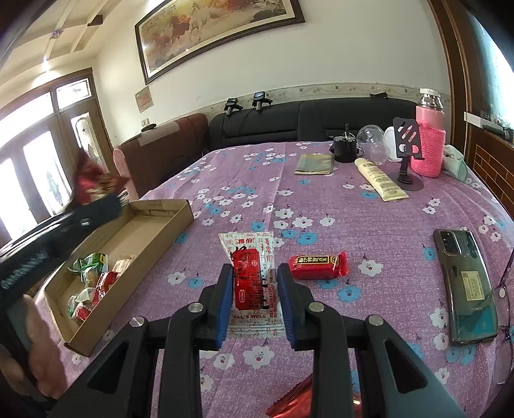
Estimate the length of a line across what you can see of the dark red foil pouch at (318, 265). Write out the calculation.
Physical size ≈ 2.5 cm
Edge pixels: (317, 255), (320, 279)
Apparent size = √((320 − 317)² + (279 − 255)²) = 24 px
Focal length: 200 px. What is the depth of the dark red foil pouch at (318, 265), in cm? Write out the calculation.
Depth = focal length × physical size / apparent size = 200 × 2.5 / 24 = 20.8 cm
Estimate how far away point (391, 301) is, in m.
0.15
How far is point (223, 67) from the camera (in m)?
1.44
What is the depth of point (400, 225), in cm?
21.9
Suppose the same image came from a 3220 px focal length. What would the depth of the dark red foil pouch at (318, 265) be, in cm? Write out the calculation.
Depth = focal length × physical size / apparent size = 3220 × 2.5 / 24 = 335.4 cm
